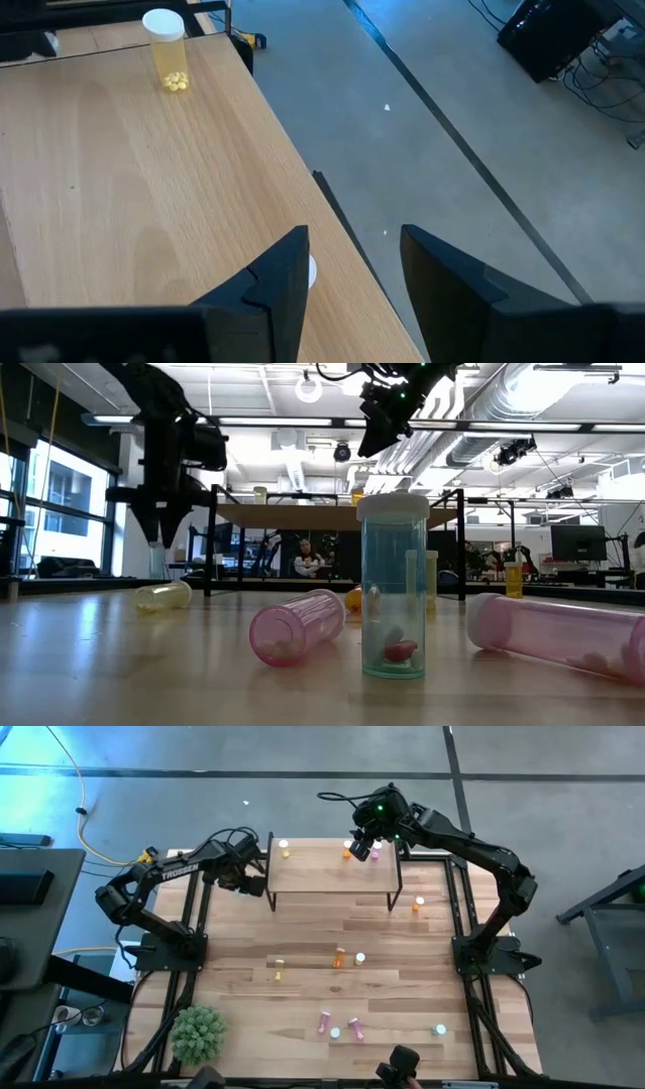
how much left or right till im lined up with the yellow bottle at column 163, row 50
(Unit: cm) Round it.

left by 13

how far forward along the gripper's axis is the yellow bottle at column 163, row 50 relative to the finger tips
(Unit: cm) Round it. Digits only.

16

